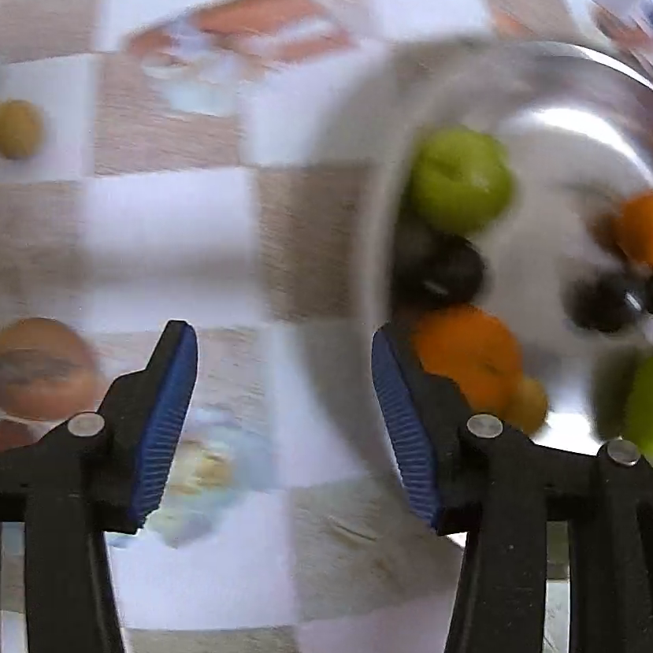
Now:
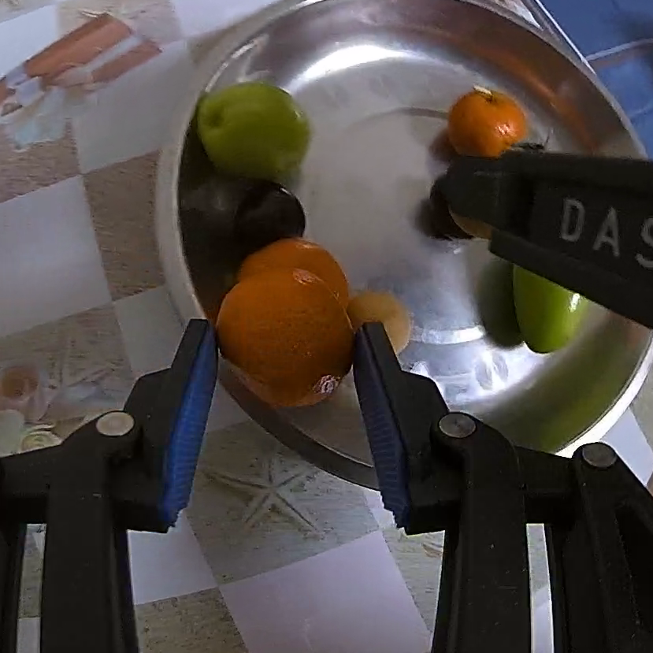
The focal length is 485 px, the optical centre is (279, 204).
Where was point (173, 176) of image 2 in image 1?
[379, 208]
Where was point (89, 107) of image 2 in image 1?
[266, 88]
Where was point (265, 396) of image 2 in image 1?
hidden
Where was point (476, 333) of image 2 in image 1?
[590, 425]
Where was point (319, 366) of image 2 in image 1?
hidden
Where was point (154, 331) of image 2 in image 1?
[304, 366]
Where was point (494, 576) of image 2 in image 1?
on the gripper
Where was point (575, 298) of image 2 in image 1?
out of view
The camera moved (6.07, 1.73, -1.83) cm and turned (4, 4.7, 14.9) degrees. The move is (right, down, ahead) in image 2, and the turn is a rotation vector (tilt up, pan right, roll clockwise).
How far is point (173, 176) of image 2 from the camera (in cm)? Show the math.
Same point in image 1: (379, 208)
Lens distortion: small
With the camera's turn undone = (379, 208) rotated by (-4, -4.7, -14.9) degrees = (341, 221)
Parallax in x = 341 − 173 = 168 px
Pixels from centre = 341 − 279 = 62 px
Depth = (focal length × move right − pixels from centre × move ahead) ÷ parallax = (485 × 6.07 − 62 × (-1.83)) ÷ 168 = (2943.95 − (-113.46)) ÷ 168 = 3057.41 ÷ 168 = 18.2 cm
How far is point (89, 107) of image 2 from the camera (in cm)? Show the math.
Same point in image 1: (266, 88)
Lens distortion: too large to triangulate
Depth ≈ 22.1 cm
